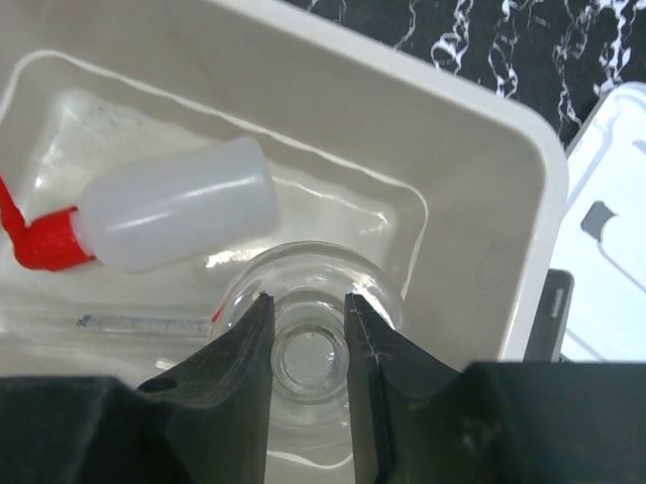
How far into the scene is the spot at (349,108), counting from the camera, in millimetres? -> 218 mm
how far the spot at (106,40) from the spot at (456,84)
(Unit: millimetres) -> 196 mm
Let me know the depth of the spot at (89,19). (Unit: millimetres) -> 234 mm
